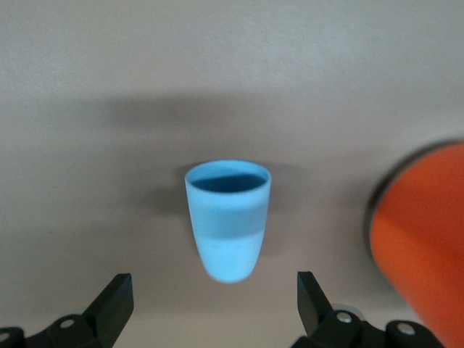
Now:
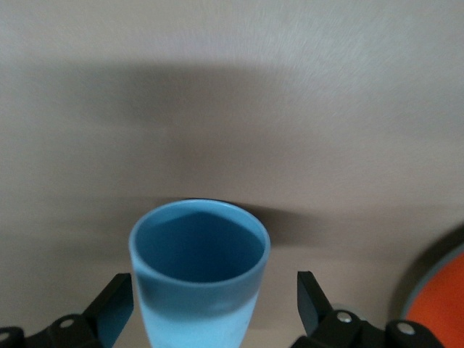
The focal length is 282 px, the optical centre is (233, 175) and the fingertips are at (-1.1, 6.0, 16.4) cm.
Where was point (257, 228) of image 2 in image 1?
[261, 174]
